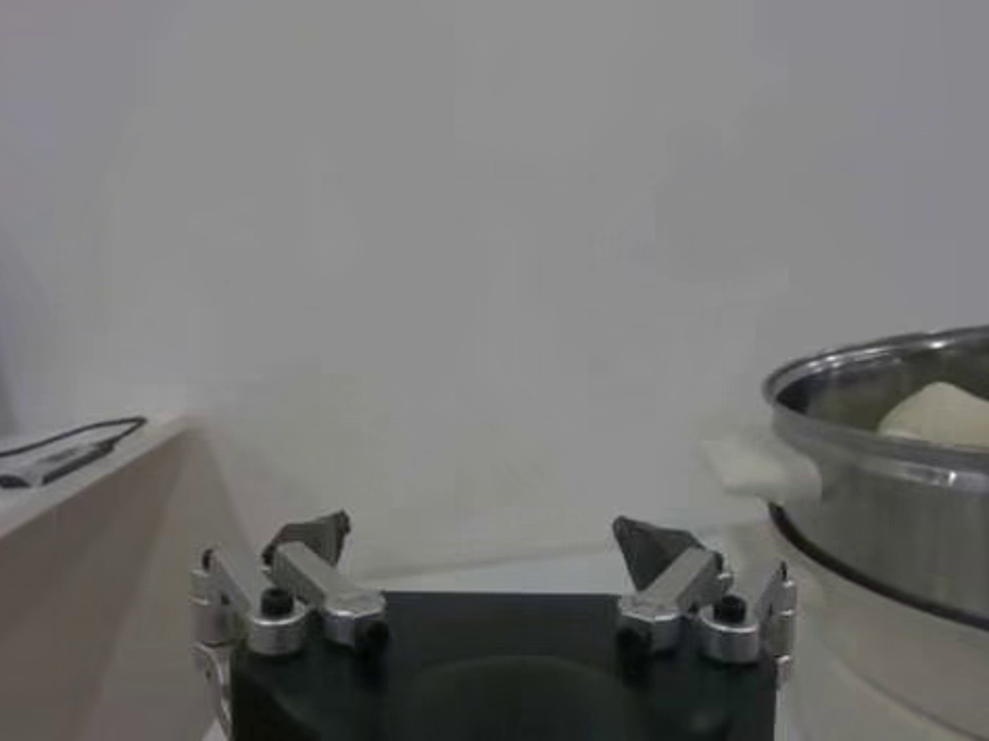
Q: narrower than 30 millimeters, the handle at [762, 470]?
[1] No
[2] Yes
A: 1
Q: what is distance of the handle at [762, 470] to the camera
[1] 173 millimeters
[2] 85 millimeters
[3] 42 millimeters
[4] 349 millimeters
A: 4
